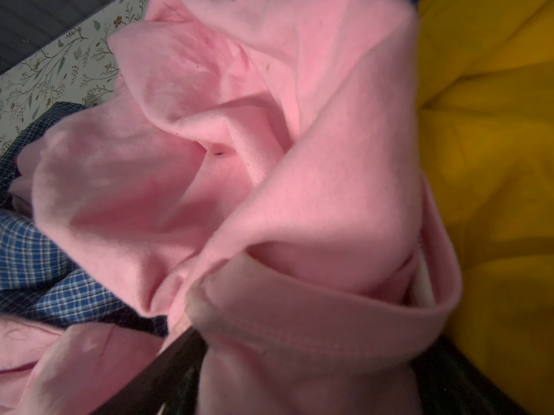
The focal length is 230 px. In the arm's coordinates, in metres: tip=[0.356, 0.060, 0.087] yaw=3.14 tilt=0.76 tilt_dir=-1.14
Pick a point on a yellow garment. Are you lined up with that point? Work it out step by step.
Yellow garment: pixel (536, 100)
Where the gripper would land if it went straight down: (308, 335)
Gap right in the image ~ 0.087 m
Gap up in the image ~ 0.080 m
Image right, in the arm's axes = (cos(yaw), sin(yaw)) = (cos(3.14), sin(3.14)) = (-1.000, 0.002)
Image up, in the arm's axes = (-sin(yaw), cos(yaw)) = (-0.002, -1.000)
Move = gap right * image right + gap up * image up = 0.087 * (-1.000, 0.002) + 0.080 * (-0.002, -1.000) = (-0.087, -0.080) m
New position = tip + move = (0.356, 0.060) + (-0.087, -0.080) = (0.269, -0.020) m
Distance to move = sqrt((-0.087)**2 + (-0.080)**2) = 0.118 m
Lined up (within 0.02 m)? 0.118 >= 0.02, so no
